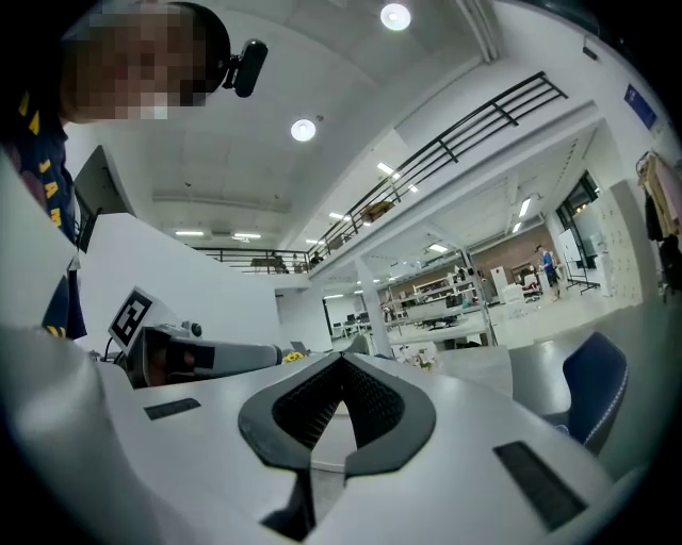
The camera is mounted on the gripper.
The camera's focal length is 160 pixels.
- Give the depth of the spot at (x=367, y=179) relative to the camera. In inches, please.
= 182.1
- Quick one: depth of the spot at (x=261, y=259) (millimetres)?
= 4669
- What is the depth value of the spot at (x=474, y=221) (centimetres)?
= 329.1
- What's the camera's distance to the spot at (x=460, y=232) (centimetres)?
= 382.2
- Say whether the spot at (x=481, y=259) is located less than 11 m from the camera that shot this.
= yes
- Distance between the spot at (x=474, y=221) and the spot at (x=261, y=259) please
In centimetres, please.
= 610.0
